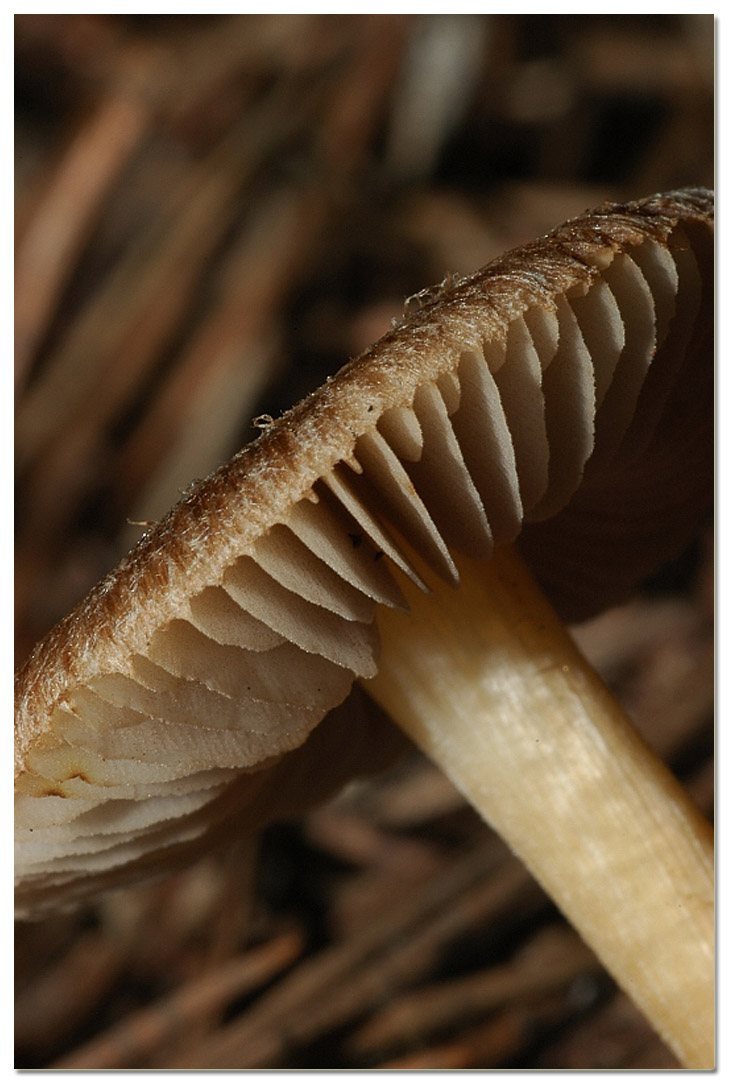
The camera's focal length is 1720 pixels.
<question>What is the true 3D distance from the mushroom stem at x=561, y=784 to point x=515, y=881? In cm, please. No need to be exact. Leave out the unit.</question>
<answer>3</answer>
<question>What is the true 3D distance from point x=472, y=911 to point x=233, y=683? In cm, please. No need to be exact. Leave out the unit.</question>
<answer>4</answer>
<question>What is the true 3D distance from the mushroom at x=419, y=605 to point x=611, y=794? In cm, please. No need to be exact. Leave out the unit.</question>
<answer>1</answer>
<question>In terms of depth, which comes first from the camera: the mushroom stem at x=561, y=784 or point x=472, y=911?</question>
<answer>mushroom stem at x=561, y=784</answer>
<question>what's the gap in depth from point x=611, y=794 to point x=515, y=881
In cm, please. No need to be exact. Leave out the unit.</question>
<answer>3</answer>
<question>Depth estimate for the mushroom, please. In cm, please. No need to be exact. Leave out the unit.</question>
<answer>6</answer>
